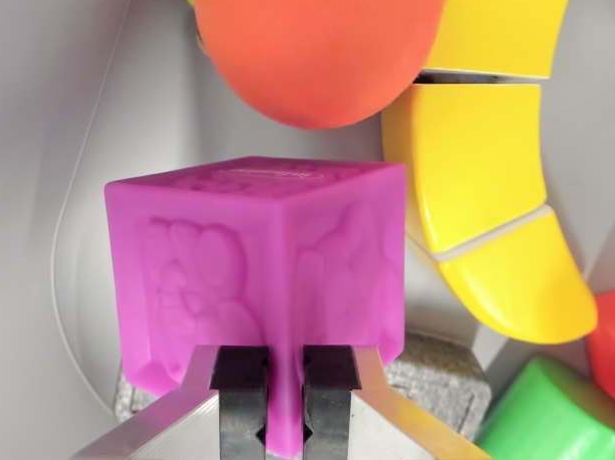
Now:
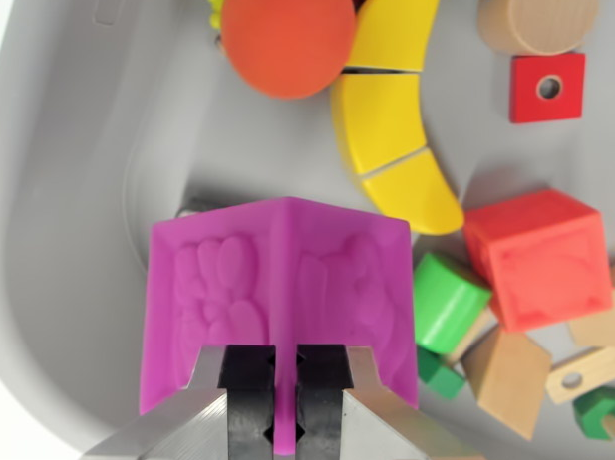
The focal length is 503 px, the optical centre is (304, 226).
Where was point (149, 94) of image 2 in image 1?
[88, 114]
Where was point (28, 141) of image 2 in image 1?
out of view
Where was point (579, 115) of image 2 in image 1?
out of view
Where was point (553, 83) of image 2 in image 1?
out of view
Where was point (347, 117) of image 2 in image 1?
[420, 157]
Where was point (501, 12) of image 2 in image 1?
out of view
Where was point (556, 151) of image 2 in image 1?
out of view
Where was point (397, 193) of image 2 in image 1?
[497, 280]
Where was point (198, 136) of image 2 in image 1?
hidden
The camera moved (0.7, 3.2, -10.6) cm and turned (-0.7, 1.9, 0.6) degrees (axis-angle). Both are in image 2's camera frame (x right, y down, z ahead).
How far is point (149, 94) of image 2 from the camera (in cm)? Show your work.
Same point in image 1: (88, 114)
Lens distortion: small
With the camera's turn undone = (88, 114) rotated by (0.7, -1.9, -0.6) degrees = (66, 108)
Shift in x = 66 - 149 = -83 px
Pixels from centre = 66 - 304 = -238 px
Depth = (focal length * move right - pixels from centre * move ahead) / shift = (503 * 0.7 - (-238) * (-10.6)) / (-83) = (352.1 - 2522.8) / (-83) = -2170.7 / (-83) = 26.2 cm
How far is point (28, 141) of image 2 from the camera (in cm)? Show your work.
Same point in image 1: out of view, so can't triangulate
Depth ≈ 18.6 cm
